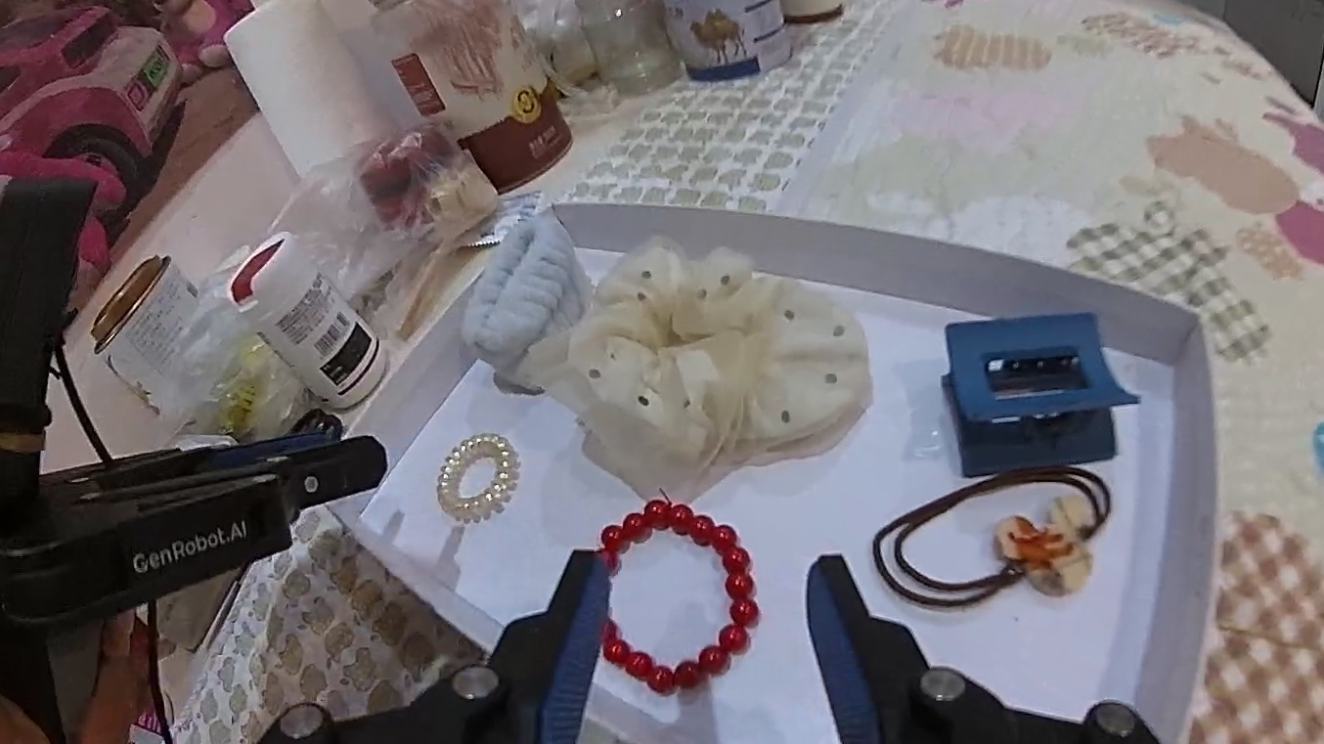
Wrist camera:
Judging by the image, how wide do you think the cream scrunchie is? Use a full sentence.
The cream scrunchie is approximately 10.7 centimeters in width.
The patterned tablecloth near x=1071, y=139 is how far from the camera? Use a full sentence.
Looking through the camera, the patterned tablecloth is about 30.1 centimeters away.
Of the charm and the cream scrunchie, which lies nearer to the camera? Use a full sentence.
Of the charm and the cream scrunchie, the lower depth value goes to the charm.
